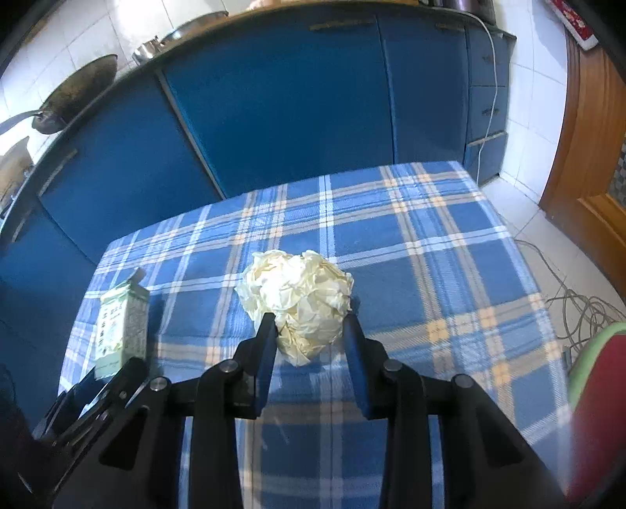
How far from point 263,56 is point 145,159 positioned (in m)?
0.297

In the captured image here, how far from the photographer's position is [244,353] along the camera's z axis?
0.281ft

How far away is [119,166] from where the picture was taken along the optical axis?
33.2cm

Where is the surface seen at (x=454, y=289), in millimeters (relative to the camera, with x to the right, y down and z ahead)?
(98, 21, 140)

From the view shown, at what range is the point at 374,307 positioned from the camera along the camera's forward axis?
0.150 metres

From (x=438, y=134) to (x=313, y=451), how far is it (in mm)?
827

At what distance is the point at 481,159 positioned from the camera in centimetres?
78.4

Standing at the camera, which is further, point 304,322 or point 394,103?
point 394,103

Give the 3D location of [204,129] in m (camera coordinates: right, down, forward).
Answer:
(-0.199, -0.243, 0.375)

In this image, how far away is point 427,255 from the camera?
0.533 feet

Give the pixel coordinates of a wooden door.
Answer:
(587,156)

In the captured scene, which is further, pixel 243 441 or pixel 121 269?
pixel 121 269

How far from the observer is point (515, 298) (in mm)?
120

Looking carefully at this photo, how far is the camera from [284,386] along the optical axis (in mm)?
132

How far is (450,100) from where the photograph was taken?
535 mm

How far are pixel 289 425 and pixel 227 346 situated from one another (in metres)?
0.072

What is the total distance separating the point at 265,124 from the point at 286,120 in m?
0.045

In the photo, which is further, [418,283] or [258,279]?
[418,283]

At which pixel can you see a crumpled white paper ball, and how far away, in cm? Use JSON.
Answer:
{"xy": [301, 297], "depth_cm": 11.3}
